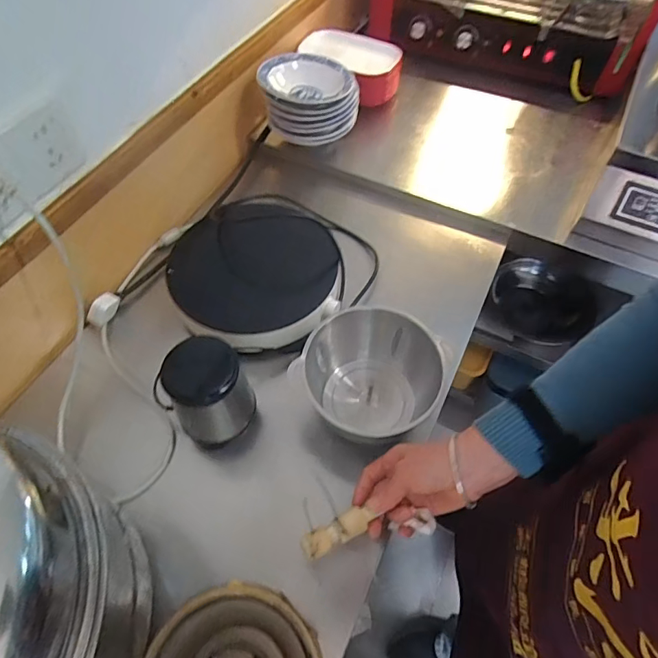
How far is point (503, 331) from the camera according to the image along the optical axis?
112.8cm

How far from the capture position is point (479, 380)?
1179 millimetres

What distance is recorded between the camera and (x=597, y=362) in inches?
15.81

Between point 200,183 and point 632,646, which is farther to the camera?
point 200,183

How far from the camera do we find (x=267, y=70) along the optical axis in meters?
0.810

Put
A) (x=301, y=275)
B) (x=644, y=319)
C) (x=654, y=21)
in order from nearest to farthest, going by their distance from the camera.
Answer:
(x=644, y=319) → (x=301, y=275) → (x=654, y=21)

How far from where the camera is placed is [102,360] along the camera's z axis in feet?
2.309

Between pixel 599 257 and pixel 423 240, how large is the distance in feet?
0.944

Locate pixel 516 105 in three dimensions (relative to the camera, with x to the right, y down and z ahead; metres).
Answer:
(0.406, -0.485, 0.989)

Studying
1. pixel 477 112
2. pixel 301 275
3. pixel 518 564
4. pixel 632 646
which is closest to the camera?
pixel 632 646

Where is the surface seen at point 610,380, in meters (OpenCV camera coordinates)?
(0.241, 0.044, 0.389)

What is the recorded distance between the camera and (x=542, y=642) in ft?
1.424

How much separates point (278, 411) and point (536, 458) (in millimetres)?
381

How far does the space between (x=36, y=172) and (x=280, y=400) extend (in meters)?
0.431

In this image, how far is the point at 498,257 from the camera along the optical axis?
783 mm

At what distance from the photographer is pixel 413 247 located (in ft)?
2.630

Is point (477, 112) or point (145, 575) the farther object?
point (477, 112)

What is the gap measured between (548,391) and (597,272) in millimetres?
459

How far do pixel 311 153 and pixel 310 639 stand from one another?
77.2 cm

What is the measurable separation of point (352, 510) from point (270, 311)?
14.96 inches

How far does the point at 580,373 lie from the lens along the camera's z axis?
40.8 centimetres

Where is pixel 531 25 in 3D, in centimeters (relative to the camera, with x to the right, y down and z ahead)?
(42.9, -64.4, 96.6)

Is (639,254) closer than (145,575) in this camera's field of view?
No
